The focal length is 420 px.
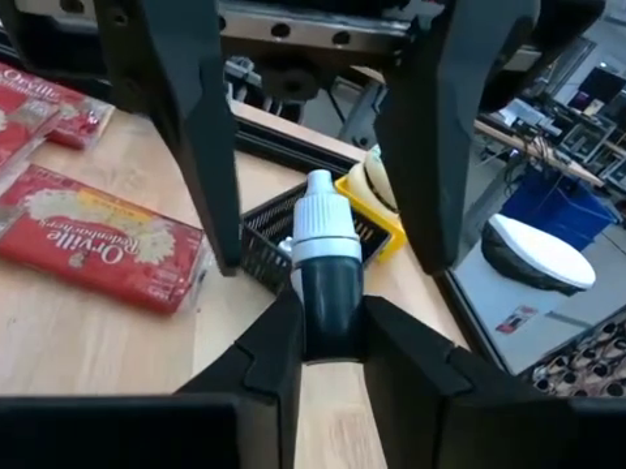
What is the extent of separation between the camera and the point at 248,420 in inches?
1.47

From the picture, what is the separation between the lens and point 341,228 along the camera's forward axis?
0.336 feet

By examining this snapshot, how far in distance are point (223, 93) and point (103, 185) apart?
34.4 centimetres

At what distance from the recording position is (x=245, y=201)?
0.48 meters

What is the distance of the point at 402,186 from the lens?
12.9 centimetres

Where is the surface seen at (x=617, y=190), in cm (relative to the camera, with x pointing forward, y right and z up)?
(467.1, 323.8, 46.5)

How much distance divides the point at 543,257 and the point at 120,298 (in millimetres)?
1629

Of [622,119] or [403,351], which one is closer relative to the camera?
[403,351]

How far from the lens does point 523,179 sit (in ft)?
10.01

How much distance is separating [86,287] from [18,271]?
0.151 feet

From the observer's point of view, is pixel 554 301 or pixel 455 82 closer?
pixel 455 82

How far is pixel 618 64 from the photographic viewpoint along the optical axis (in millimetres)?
4404

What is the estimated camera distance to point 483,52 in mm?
118

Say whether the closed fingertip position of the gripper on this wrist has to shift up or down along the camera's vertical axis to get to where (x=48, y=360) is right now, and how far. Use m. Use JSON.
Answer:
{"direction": "down", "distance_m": 0.057}

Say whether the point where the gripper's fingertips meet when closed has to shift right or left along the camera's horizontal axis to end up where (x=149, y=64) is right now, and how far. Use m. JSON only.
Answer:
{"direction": "left", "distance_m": 0.046}

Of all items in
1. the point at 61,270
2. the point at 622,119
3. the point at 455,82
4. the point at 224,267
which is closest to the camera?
the point at 224,267

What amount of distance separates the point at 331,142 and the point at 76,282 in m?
0.53

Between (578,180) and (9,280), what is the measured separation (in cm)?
324.3

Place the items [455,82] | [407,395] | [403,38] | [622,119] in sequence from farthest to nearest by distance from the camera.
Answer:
[622,119]
[403,38]
[455,82]
[407,395]

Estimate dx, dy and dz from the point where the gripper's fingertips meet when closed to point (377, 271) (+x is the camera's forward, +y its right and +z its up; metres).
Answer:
(0.391, 0.071, -0.024)

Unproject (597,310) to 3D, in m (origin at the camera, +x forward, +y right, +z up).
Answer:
(2.919, 1.902, -0.513)

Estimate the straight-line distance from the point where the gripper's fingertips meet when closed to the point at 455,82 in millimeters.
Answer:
70

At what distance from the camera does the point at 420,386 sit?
0.219 ft

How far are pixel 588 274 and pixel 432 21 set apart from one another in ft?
6.15

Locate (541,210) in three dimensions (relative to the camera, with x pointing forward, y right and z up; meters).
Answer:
(2.861, 1.500, 0.158)

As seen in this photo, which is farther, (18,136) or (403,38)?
(18,136)

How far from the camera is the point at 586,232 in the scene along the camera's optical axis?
9.619 feet
